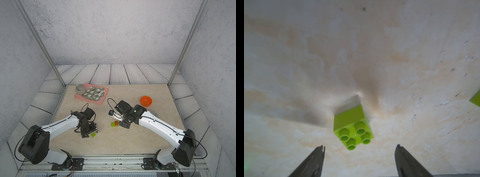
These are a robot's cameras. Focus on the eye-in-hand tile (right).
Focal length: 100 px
### Taking depth into account, what's the distance between the surface at (472, 135) and the square green brick at (353, 130)? [m] Roughly is fine.
0.23 metres

### Depth to the square green brick at (353, 130), please. [m] Roughly is fine.
0.09 metres

### Let me know the depth of the surface at (472, 135). [m] Roughly is fine.
0.19 metres

